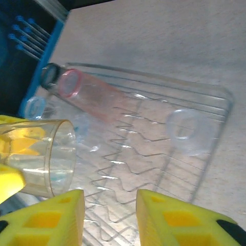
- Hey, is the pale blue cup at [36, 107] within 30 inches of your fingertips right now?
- Yes.
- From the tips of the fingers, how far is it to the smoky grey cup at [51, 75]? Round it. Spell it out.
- Fifteen inches.
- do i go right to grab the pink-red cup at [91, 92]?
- No.
